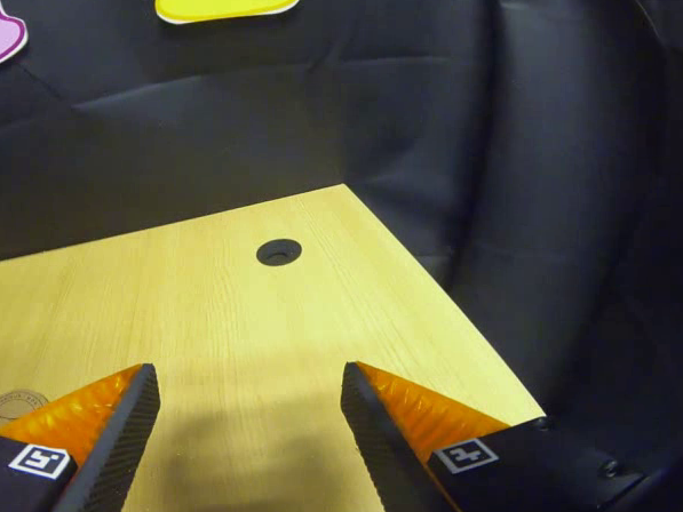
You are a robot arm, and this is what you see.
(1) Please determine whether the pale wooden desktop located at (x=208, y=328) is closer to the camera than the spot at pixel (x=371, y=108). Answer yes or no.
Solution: Yes
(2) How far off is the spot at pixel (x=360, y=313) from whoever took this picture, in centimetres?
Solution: 34.3 centimetres
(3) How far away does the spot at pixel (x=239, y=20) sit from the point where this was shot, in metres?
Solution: 0.328 metres
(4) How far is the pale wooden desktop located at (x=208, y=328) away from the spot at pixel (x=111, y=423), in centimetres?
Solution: 24.6 centimetres
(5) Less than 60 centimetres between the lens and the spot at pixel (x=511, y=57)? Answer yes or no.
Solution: Yes
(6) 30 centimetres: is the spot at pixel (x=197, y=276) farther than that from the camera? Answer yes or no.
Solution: Yes
